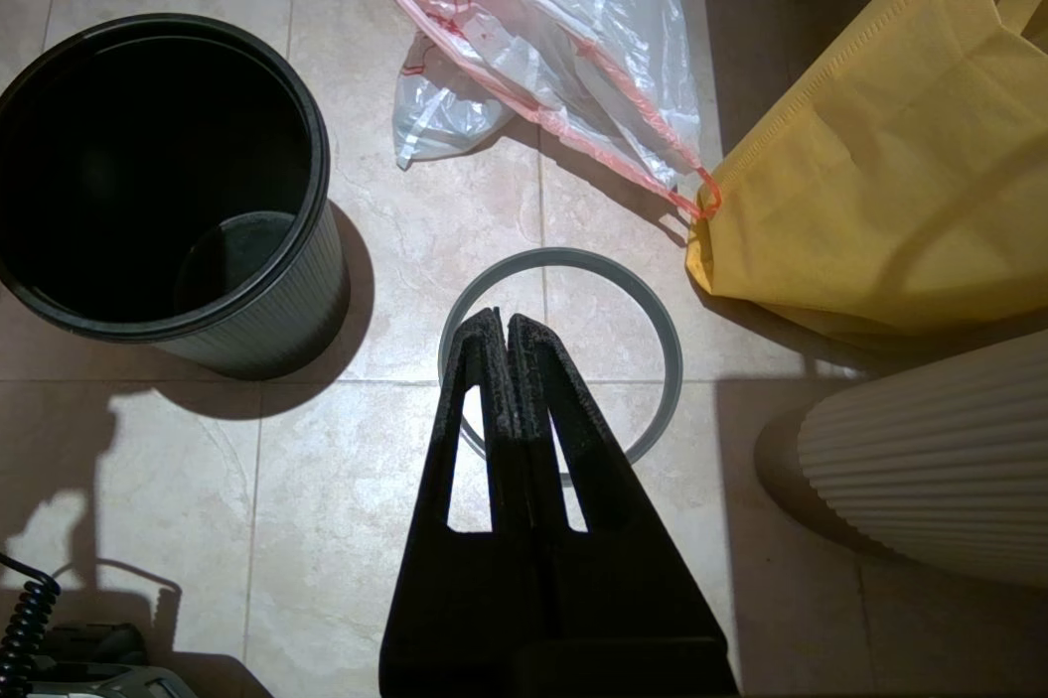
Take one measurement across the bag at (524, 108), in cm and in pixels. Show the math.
Physical size ≈ 31.5 cm
Opposite edges: (395, 108), (696, 108)
Size in the image = 696 - 395 = 301 px
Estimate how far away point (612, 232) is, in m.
0.70
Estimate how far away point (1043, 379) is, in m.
0.33
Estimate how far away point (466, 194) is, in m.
0.71
